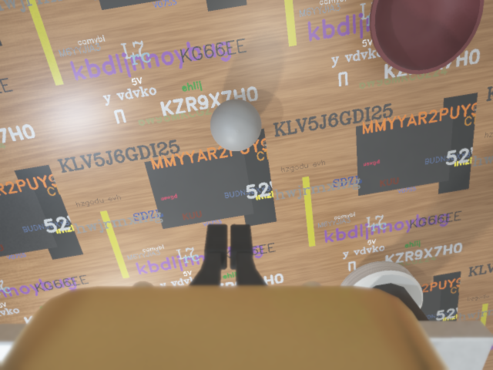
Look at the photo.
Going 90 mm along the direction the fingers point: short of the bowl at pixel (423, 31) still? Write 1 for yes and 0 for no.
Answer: 1
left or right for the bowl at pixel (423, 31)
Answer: Right.
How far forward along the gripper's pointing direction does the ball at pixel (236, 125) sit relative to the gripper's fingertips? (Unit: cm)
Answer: 15.5 cm.
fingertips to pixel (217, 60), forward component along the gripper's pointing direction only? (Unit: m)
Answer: 0.198 m.
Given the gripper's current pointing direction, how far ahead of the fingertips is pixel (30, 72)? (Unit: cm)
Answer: 19.3 cm.
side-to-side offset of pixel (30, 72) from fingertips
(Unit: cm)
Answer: Left by 16.3 cm.
